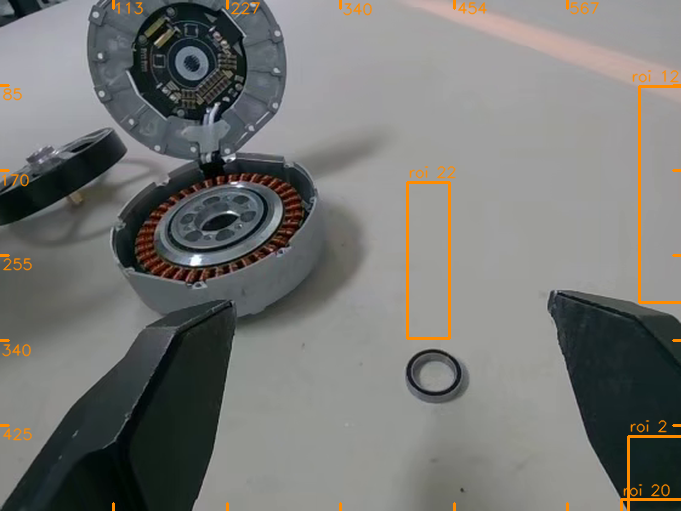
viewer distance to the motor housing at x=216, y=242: 0.203 m
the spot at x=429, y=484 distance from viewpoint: 0.144 m
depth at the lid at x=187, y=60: 0.230 m
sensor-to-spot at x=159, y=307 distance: 0.202 m
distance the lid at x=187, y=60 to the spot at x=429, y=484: 0.211 m
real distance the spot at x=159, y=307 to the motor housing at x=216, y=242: 0.037 m
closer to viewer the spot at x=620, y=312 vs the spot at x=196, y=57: the spot at x=620, y=312
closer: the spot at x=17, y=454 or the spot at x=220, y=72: the spot at x=17, y=454
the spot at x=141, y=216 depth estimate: 0.227 m
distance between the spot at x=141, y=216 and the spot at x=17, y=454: 0.110 m
